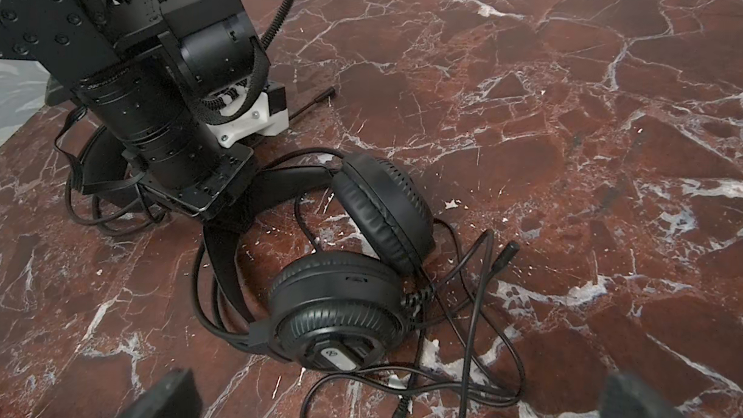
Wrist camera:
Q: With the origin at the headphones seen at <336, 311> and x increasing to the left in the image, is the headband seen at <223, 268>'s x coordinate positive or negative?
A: positive
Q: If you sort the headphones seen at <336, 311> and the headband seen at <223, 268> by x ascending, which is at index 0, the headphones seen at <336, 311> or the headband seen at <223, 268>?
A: the headband
